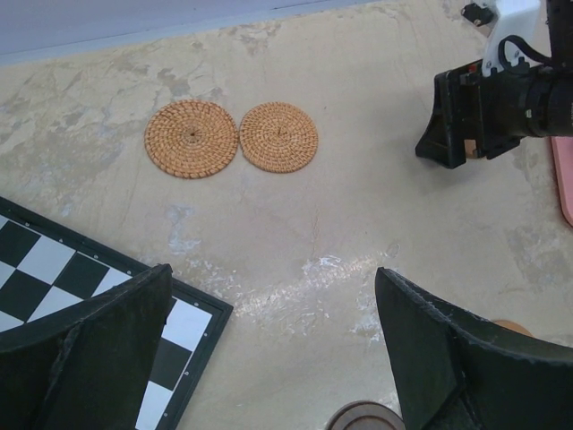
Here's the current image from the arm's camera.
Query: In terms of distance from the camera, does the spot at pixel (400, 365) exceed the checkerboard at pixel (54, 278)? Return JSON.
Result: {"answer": false}
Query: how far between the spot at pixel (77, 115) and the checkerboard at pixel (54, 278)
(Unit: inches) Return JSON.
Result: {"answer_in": 7.7}
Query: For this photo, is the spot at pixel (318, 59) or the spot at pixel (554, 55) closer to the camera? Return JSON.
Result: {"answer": "spot at pixel (554, 55)"}
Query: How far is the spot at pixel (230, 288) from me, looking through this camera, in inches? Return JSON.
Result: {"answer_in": 14.1}
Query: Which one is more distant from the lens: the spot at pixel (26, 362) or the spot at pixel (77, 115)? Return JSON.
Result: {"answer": "spot at pixel (77, 115)"}
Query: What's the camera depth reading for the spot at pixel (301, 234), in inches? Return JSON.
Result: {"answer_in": 15.4}
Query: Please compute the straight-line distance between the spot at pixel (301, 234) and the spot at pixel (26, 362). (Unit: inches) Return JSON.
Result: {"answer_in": 13.1}
